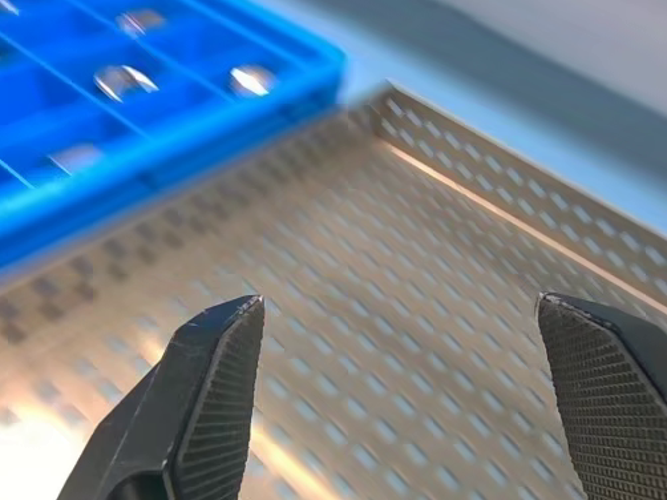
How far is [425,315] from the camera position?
0.286m

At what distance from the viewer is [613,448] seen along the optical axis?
75 mm

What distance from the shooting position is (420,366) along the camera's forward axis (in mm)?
263

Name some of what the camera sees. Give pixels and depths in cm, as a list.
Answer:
- steel tray (3, 467): 19.5 cm

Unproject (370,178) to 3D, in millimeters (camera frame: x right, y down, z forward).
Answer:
(25, -48, 354)

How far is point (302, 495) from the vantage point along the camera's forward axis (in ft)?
0.681

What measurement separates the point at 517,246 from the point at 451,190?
6.1cm

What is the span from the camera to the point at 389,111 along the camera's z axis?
37.7 centimetres

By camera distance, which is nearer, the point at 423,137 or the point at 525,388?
the point at 525,388

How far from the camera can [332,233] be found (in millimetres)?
313

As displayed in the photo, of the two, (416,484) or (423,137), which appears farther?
(423,137)

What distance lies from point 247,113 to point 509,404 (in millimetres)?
213

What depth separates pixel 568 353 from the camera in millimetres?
91

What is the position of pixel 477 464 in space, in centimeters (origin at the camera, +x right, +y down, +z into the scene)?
(6.4, 9.6, 23.1)

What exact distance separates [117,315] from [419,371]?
14.6cm

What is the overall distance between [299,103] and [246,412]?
28.7cm

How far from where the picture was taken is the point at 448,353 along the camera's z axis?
0.272 meters

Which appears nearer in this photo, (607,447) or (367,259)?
(607,447)
